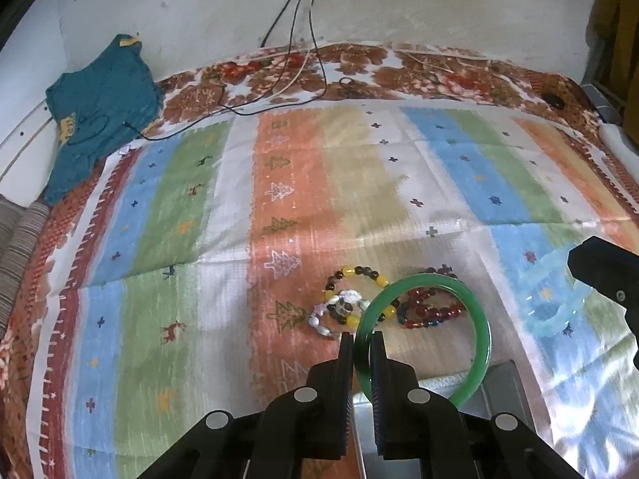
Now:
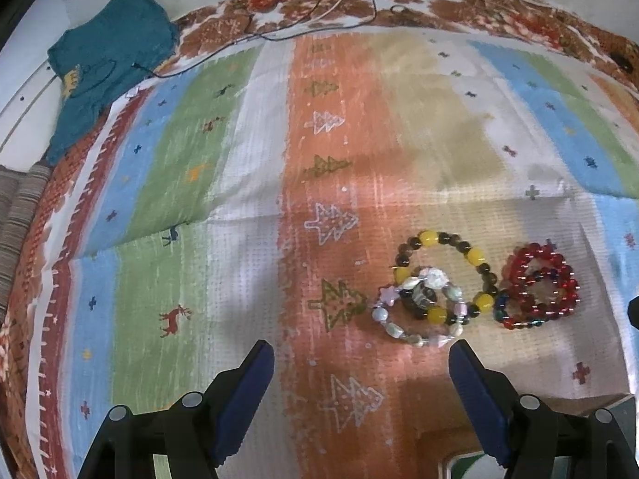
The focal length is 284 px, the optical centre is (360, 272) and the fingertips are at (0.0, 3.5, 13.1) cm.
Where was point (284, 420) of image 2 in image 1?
[250, 389]
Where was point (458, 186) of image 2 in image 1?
[372, 233]
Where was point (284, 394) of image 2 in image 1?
[250, 373]
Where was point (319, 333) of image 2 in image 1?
[273, 334]
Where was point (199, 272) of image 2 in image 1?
[191, 298]
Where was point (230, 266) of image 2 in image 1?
[214, 293]
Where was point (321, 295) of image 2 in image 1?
[275, 310]
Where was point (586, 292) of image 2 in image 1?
[478, 300]
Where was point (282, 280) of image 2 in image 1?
[249, 302]
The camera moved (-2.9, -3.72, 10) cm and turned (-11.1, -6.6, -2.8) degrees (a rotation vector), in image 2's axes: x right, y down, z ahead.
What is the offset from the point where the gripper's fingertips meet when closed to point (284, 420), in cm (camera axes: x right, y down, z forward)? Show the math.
Match in image 1: (250, 389)
Lens distortion: large, but it has little effect on this depth
Corrected for the turn = (250, 389) rotated by (11.1, 6.6, 2.8) degrees = (287, 322)
Parallax in y = 322 - 420 = -98 px
Pixels from centre = 322 - 272 = 50 px
Depth = (focal length × move down - pixels from centre × move ahead) / parallax = (284 × (-3.72) - 50 × 10) / (-98) = (-1056.48 - 500) / (-98) = -1556.48 / (-98) = 15.9 cm
Right of the camera ≈ -4.9 cm
Down from the camera ≈ 9.4 cm
Offset = (right, down, depth) - fingertips = (-4.9, 9.4, 15.9) - (0.0, 3.5, 13.1) = (-4.9, 5.9, 2.8) cm
If I closed now, would that point be between the fingertips? no
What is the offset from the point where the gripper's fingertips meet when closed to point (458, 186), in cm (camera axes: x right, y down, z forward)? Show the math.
Match in image 1: (372, 233)
Lens distortion: too large to triangulate
Depth by eye ≈ 23.5 cm
Right of the camera ≈ 8.8 cm
Down from the camera ≈ -7.7 cm
Offset = (right, down, depth) - fingertips = (8.8, -7.7, 23.5) - (0.0, 3.5, 13.1) = (8.8, -11.2, 10.4) cm
If I closed now, would that point be between the fingertips? no
